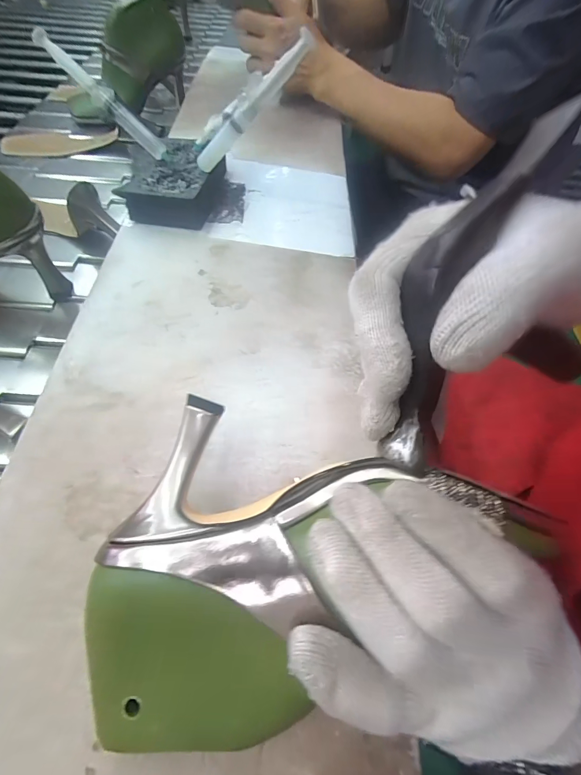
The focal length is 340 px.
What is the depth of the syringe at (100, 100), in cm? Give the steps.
Edge pixels: (34, 28), (164, 155)
Physical size ≈ 19.1 cm
Apparent size = √((164 − 34)² + (155 − 28)²) = 182 px
Depth = focal length × physical size / apparent size = 340 × 19.1 / 182 = 35.7 cm
